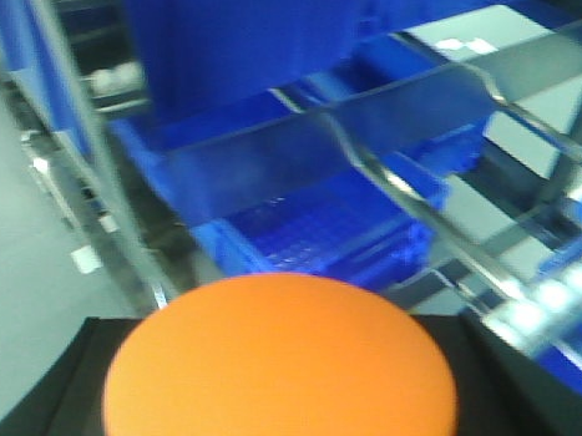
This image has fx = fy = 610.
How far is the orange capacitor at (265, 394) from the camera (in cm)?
8.0
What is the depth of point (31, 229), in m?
1.379
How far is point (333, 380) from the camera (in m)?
0.081
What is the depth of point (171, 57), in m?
0.504
